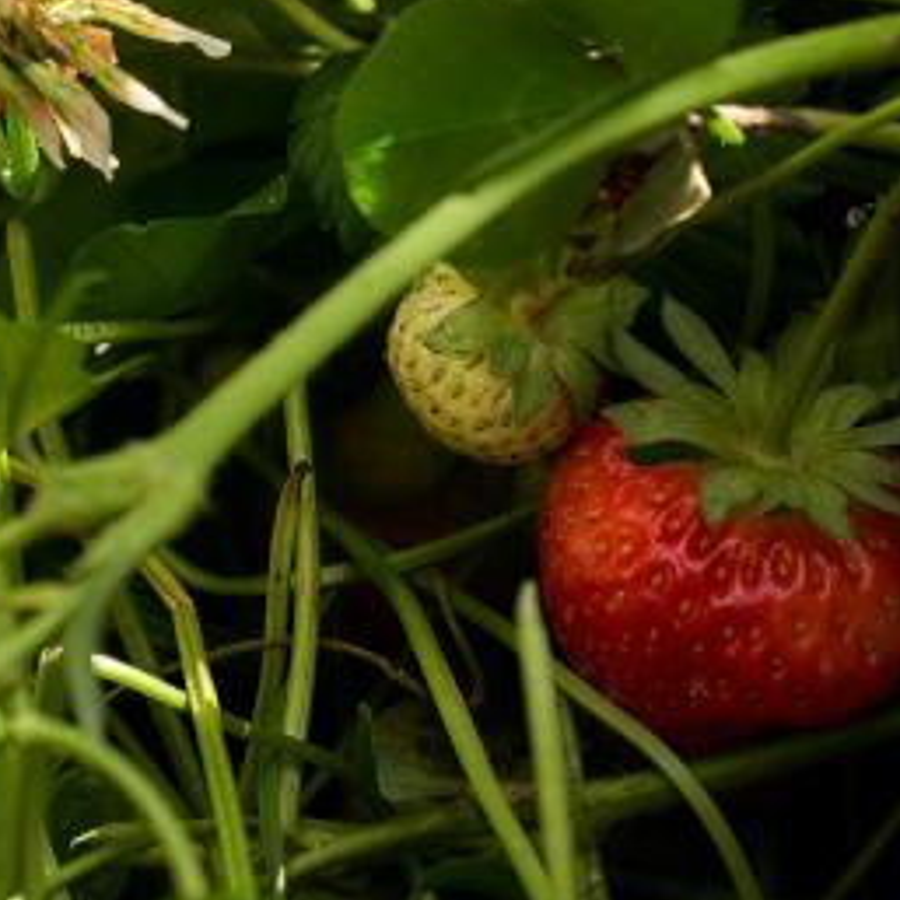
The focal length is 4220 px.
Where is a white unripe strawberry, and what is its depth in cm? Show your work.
Location: (474, 376)
Opposite edges: (404, 295), (544, 453)
Apparent size = √((544 − 404)² + (453 − 295)²) = 211 px
Actual size ≈ 1.7 cm
Distance = focal length × actual size / apparent size = 4220 × 1.7 / 211 = 34.0 cm
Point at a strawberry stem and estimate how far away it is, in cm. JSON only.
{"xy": [887, 239], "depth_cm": 32.9}
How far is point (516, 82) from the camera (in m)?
0.298
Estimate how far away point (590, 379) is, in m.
0.344
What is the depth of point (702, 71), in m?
0.284
